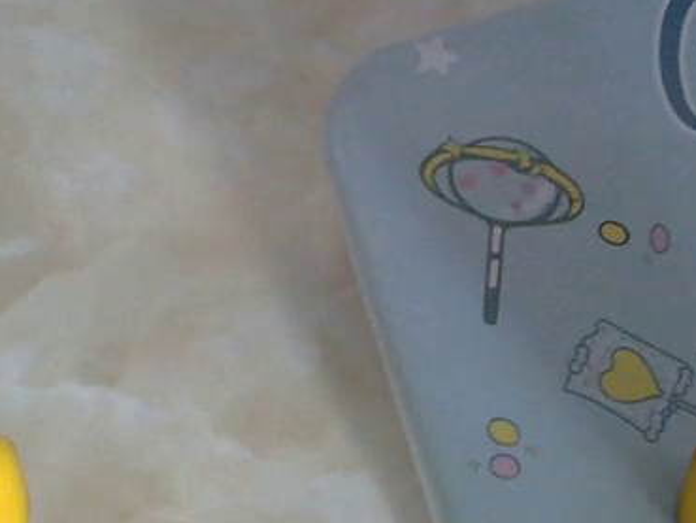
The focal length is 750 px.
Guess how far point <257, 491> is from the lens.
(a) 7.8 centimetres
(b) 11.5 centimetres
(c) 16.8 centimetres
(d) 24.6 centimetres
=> c
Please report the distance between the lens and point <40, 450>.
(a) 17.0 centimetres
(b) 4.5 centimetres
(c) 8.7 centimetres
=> a
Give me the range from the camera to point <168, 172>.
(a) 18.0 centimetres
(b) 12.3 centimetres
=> a
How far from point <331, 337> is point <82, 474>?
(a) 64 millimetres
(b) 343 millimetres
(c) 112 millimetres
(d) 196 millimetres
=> a
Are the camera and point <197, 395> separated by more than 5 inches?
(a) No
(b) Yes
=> b
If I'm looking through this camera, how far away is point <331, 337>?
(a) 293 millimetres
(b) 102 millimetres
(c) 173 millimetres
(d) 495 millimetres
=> c
